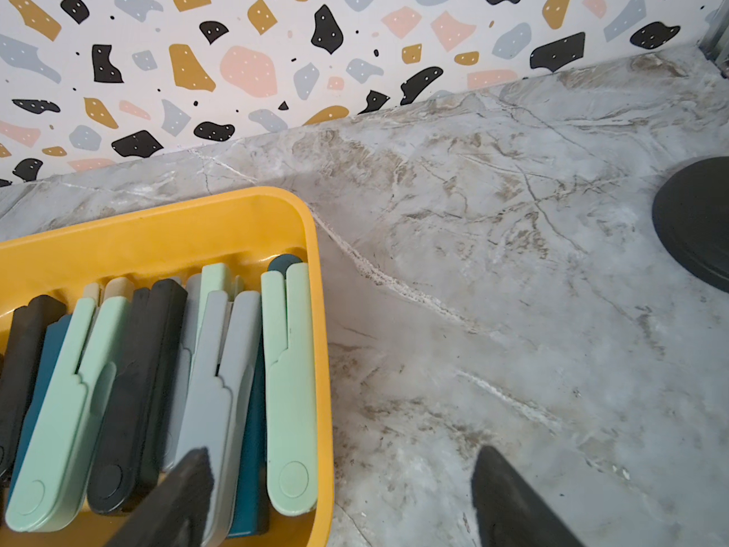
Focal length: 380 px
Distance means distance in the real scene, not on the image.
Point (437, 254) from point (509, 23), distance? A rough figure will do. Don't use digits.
Two hundred forty-two millimetres
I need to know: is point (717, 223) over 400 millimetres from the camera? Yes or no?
No
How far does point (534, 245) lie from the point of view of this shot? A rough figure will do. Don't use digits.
Three hundred sixteen millimetres
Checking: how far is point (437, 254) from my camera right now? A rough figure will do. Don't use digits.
Three hundred twenty-five millimetres
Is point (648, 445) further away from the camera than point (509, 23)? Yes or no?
No
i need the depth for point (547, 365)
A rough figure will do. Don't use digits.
Two hundred seventy-four millimetres
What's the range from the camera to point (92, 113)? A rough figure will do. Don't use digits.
Four hundred two millimetres
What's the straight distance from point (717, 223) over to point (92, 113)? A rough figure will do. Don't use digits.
Five hundred eighty-nine millimetres
